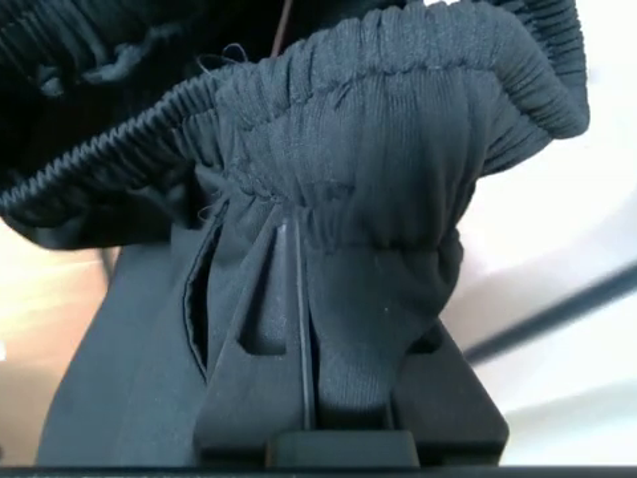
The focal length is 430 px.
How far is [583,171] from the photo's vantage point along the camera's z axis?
23.95 inches

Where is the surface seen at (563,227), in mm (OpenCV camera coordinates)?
(357, -17, 650)

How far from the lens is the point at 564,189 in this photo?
2.073 ft

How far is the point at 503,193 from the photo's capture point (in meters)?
0.687

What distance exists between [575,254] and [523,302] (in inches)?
4.43

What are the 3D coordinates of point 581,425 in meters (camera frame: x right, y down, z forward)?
(0.404, 0.287, 0.682)

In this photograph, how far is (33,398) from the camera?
945mm

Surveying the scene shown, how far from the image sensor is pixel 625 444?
0.635 metres

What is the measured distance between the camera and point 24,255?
1.082 m

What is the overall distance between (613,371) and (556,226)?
223mm

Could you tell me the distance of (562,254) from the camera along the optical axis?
650 millimetres

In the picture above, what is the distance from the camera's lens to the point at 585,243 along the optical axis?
620mm

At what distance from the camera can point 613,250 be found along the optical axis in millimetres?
597

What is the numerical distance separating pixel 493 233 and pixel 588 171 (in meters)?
0.167

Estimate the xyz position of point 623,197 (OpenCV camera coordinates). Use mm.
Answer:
(395, -54, 580)
